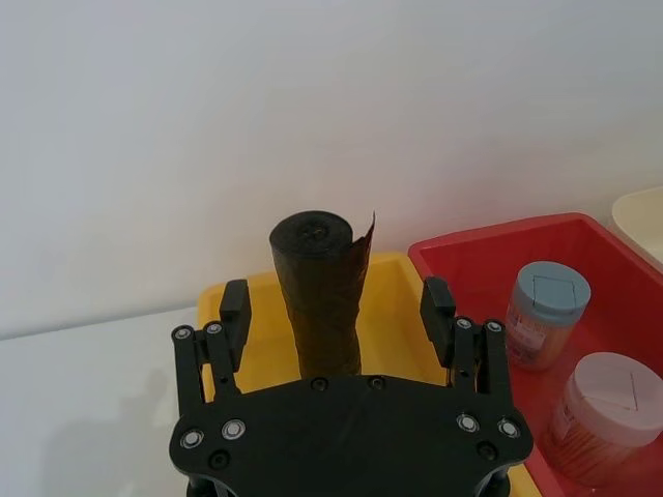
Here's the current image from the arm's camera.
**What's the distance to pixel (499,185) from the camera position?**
40.7 centimeters.

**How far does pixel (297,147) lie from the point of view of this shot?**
33.8 centimeters.

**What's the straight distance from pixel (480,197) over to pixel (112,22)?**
33.9 centimeters.

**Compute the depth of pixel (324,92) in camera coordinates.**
31.5 centimeters.

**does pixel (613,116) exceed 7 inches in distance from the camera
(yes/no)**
Yes.

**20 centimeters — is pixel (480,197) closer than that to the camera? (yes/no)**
No.

